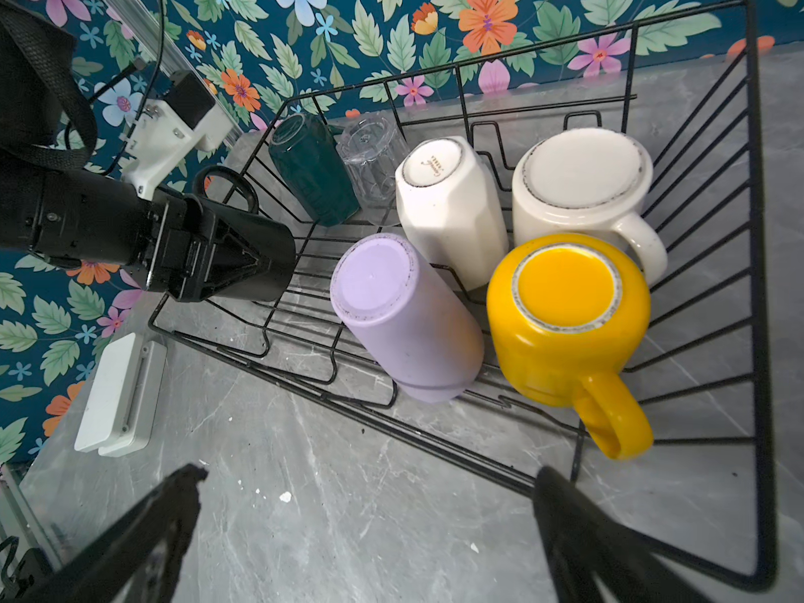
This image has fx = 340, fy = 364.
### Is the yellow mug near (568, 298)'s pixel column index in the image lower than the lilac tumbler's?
no

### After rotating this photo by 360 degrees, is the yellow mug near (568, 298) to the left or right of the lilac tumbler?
right

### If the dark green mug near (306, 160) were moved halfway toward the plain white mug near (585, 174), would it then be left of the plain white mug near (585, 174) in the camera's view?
yes

